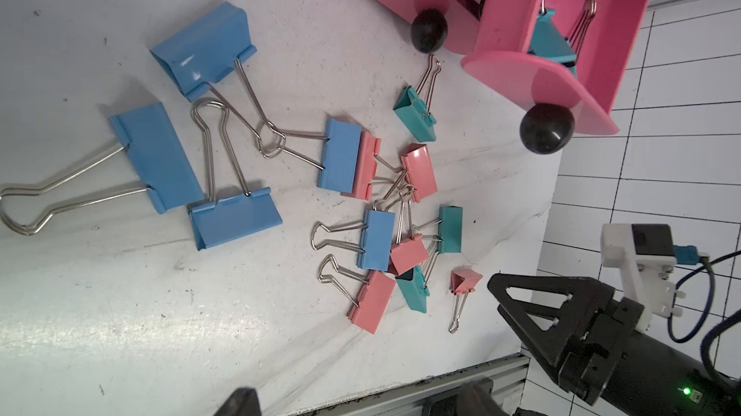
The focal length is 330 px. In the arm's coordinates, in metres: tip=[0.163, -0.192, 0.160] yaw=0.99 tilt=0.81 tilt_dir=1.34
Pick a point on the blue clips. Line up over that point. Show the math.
Blue clips: at (160, 156)
Going straight down, the gripper lands at: (175, 264)
Error right in the image ≈ -0.005 m
Error up in the image ≈ 0.060 m
Image right, in the arm's axes = (cos(yaw), sin(yaw)) = (cos(0.99), sin(0.99)) = (0.549, 0.836)
Image up, in the arm's axes = (-sin(yaw), cos(yaw)) = (-0.836, 0.549)
Move = error right × image right + error up × image up = -0.005 × (0.549, 0.836) + 0.060 × (-0.836, 0.549) = (-0.053, 0.029) m
Target = tip + move = (0.163, -0.192) + (-0.053, 0.029) = (0.110, -0.163) m
Length of the move = √((-0.053)² + 0.029²) = 0.060 m
Already lined up (within 0.02 m)? 0.060 ≥ 0.02, so no
